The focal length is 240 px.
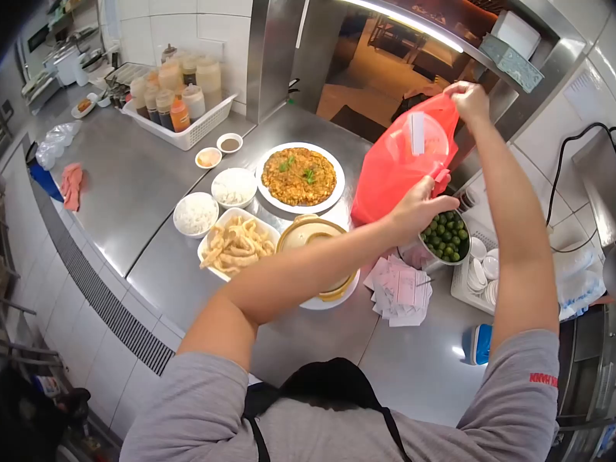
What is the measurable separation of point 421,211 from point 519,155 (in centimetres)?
36.6

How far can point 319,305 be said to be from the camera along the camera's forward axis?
0.434m

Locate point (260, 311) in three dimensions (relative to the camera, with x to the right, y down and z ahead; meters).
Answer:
(-0.053, 0.088, 0.247)

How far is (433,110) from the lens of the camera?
1.332 feet

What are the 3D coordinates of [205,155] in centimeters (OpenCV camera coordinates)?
(-27.1, -19.6, 56.4)

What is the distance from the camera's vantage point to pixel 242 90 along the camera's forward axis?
585 millimetres

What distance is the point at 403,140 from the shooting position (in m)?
0.393

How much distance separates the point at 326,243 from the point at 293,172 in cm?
37.2

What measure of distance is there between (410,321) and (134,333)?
1.449 metres

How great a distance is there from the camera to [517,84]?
0.221 m

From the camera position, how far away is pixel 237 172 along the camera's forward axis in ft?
1.727

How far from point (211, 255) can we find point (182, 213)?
110 mm

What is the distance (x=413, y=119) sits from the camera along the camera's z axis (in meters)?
0.349

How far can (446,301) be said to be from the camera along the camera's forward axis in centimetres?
54.3

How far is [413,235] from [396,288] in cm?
24.2

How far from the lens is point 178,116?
1.624ft

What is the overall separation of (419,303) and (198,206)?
1.655 ft

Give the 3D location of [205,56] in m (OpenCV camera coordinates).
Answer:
(-0.285, -0.465, 0.467)
